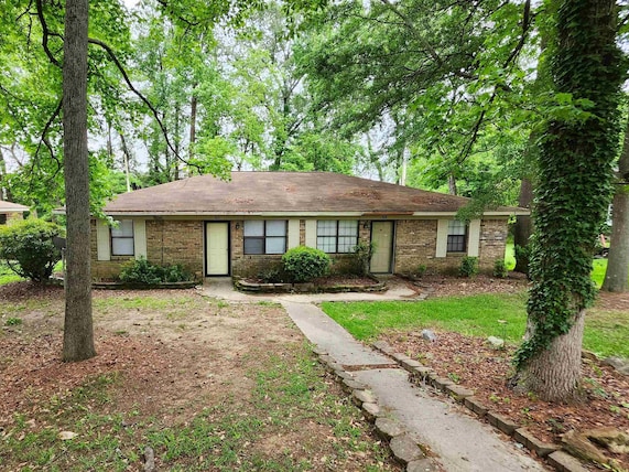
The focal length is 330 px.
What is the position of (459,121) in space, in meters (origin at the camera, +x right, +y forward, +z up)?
(2.14, 4.77, 1.68)

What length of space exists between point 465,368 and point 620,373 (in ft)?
6.85

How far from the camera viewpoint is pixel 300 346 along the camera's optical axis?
586 cm

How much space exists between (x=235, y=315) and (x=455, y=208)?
890 cm

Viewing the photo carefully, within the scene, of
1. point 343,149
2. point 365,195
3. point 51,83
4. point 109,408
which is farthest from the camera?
point 343,149

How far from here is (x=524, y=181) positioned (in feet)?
41.0

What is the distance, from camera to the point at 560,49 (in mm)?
3829

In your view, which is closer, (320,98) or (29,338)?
(29,338)

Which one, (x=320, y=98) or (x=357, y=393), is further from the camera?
(x=320, y=98)

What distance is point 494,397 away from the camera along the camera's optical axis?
4.03m

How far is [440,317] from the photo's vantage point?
7720mm

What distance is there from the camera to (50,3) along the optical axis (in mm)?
6366

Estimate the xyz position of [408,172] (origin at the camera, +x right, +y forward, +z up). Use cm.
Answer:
(911, 3156, 615)

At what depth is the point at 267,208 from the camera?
11.3 metres

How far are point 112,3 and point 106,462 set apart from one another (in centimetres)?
825

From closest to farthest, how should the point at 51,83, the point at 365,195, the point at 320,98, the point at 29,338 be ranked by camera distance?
1. the point at 29,338
2. the point at 51,83
3. the point at 320,98
4. the point at 365,195

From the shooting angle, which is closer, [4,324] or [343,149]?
[4,324]

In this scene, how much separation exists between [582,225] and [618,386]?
232 cm

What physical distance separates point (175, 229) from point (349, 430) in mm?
9563

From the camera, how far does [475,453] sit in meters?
3.13

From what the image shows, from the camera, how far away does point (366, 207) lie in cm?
1184

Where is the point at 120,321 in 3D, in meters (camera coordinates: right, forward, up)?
(-4.17, 7.05, -1.84)

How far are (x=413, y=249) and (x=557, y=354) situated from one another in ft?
28.6
